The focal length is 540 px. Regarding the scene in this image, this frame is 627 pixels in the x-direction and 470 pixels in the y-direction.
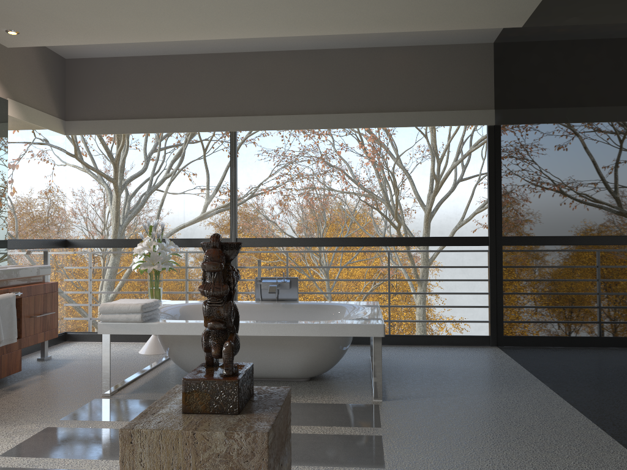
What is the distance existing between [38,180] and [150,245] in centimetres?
325

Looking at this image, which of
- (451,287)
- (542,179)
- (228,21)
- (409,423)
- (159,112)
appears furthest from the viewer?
(451,287)

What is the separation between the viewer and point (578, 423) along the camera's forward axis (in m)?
3.10

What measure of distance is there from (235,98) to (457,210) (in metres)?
3.40

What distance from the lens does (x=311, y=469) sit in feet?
8.22

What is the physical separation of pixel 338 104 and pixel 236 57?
3.82 feet

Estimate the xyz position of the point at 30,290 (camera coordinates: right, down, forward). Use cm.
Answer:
(-226, 49, 434)

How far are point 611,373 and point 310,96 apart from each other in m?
3.75

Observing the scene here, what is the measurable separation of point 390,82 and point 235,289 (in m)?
4.61

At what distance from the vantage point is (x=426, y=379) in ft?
13.4

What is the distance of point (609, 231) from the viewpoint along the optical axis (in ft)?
9.48

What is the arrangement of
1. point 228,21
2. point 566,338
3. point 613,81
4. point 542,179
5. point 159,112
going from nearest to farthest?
point 613,81 → point 566,338 → point 542,179 → point 228,21 → point 159,112

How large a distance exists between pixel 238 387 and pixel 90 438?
2216 millimetres

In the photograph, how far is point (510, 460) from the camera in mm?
2590

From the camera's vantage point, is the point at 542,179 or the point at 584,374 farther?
the point at 542,179

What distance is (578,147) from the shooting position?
3.30 meters

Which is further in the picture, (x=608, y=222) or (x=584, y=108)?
(x=584, y=108)

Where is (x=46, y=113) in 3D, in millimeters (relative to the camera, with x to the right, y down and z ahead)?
(-2657, -1157, 5410)

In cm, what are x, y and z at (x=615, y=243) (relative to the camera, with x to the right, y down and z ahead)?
(157, 7, 283)

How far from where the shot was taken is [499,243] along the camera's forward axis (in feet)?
17.1

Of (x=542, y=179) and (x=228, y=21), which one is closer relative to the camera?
(x=542, y=179)

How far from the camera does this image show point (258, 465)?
3.33 ft

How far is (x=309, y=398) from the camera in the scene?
3.63 metres
